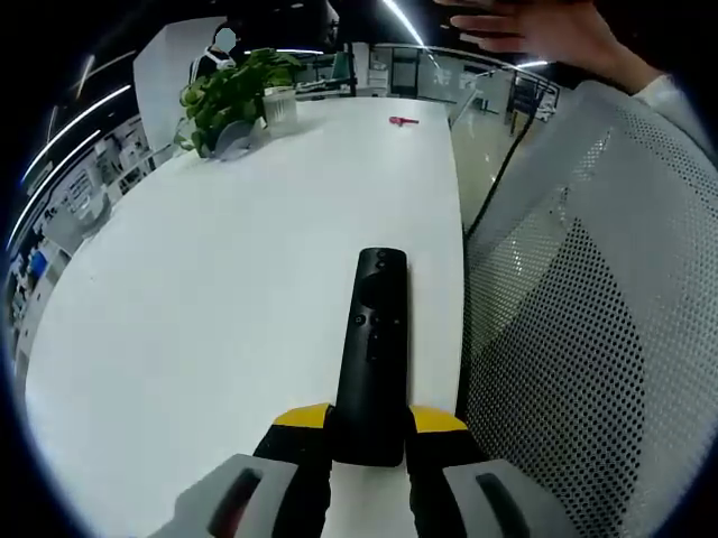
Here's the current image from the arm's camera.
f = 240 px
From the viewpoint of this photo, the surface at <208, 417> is 4.4in away.
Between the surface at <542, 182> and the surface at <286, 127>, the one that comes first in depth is the surface at <542, 182>.
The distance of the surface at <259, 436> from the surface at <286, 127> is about 26.2in.
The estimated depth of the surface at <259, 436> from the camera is 4.3in.
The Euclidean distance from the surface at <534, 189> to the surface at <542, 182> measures 0.4in.
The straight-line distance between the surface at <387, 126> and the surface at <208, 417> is 26.0in.
